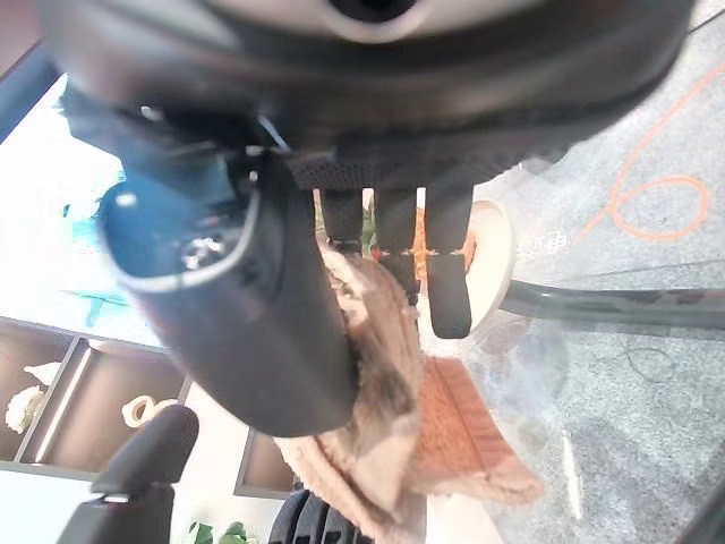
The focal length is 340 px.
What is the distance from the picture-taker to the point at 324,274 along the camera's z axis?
0.246 ft

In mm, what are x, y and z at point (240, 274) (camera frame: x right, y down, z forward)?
(-19, -1, 54)

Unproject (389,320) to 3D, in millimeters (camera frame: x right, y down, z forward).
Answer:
(8, 12, 104)

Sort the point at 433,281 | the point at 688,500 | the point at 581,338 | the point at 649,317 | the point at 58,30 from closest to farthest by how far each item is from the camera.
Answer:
the point at 58,30 < the point at 433,281 < the point at 688,500 < the point at 649,317 < the point at 581,338

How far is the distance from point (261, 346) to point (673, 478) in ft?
2.068

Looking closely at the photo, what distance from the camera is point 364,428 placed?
104 mm

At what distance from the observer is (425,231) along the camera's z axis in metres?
0.113

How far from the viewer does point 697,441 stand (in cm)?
43.5

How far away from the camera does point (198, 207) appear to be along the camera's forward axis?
52 mm

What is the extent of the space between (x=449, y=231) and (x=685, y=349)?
0.575 metres

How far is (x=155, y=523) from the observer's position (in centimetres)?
12.8

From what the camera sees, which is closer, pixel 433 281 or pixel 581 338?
pixel 433 281

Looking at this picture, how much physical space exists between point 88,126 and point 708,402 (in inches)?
25.68

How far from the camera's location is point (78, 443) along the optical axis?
1219 millimetres

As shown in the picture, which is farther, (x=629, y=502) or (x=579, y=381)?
(x=579, y=381)

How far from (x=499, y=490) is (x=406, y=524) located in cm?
3.6

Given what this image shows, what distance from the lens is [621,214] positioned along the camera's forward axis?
274 mm

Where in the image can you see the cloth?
(386, 452)
